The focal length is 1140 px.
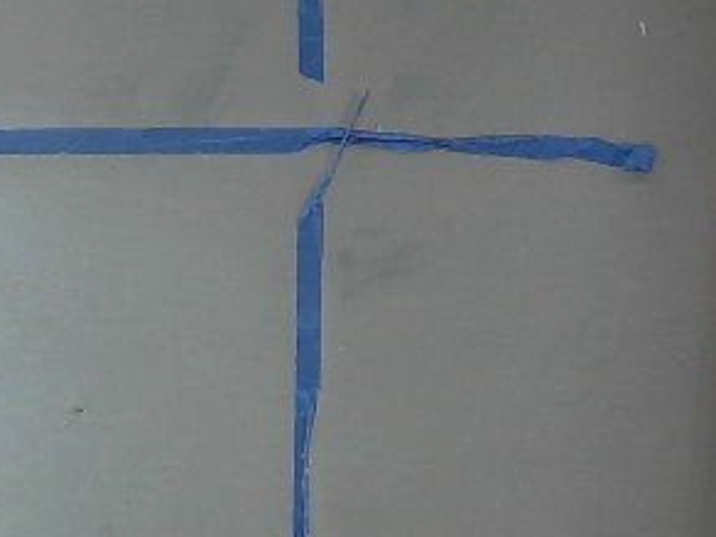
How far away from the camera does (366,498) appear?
46.8 cm

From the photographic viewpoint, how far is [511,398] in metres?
0.466

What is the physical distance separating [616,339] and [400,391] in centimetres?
8.8

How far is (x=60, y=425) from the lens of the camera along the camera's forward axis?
17.74 inches

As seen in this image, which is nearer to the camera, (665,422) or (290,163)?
(290,163)

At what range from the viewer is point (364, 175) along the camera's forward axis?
0.443m

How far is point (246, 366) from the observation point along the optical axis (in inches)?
17.84

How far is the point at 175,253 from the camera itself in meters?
0.441

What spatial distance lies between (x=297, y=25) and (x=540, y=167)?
109 millimetres

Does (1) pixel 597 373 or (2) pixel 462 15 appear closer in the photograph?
(2) pixel 462 15

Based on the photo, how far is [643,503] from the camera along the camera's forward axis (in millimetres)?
480

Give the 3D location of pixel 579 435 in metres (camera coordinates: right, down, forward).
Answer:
(0.089, 0.067, 0.471)

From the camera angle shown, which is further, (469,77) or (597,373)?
(597,373)

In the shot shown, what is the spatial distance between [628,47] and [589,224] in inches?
2.73

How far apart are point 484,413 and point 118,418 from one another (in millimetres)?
146

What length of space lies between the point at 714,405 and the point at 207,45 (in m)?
0.248

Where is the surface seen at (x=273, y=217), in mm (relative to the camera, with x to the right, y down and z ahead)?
(-33, -20, 442)

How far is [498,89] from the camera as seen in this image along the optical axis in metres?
0.441

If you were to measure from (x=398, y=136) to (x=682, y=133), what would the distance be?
11.0cm

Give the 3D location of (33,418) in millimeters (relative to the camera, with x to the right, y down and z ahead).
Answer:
(-130, 60, 449)

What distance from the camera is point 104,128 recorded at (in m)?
0.430
